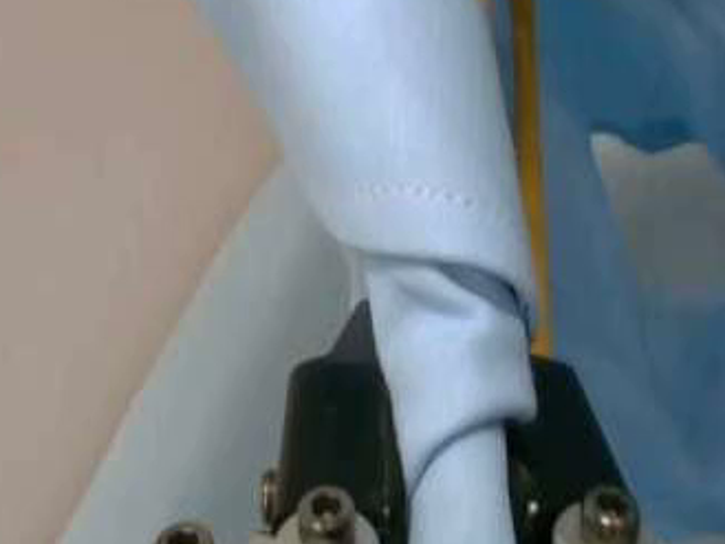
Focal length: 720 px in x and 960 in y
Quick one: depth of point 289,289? 626mm.
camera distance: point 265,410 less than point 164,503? No.
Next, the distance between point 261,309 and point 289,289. Close to 29mm.
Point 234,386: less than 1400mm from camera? Yes.
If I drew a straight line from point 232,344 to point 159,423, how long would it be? Somewhere around 85mm.
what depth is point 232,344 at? Depth: 587mm.
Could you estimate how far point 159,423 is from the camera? Maybe 527mm.
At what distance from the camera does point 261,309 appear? Looks like 615mm.
